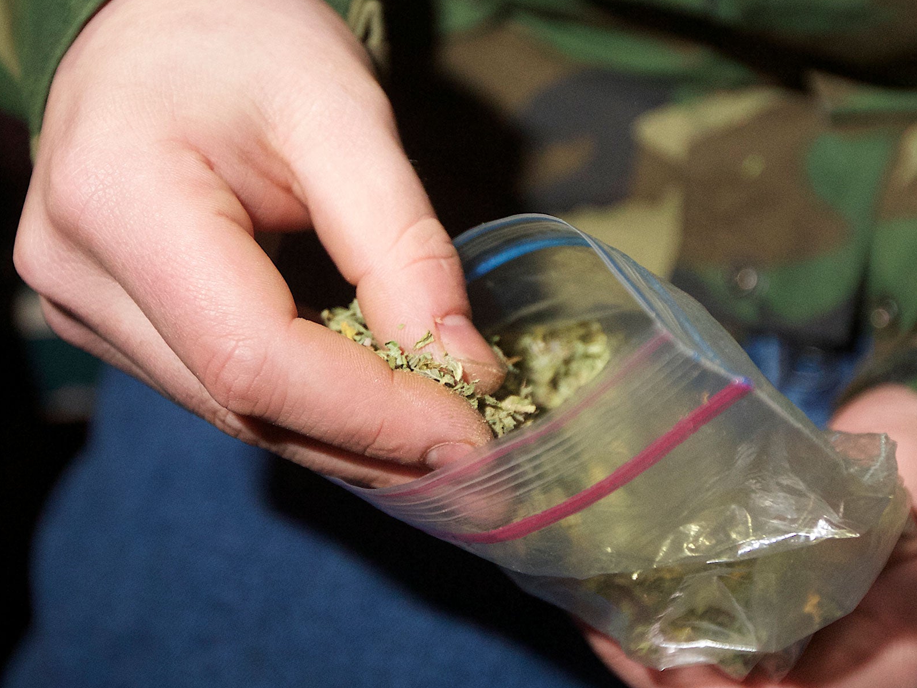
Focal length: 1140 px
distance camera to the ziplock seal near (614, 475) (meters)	0.265
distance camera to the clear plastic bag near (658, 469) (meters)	0.268
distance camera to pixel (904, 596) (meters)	0.356
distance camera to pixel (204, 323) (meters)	0.276
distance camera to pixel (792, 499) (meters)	0.281
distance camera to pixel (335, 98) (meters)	0.306
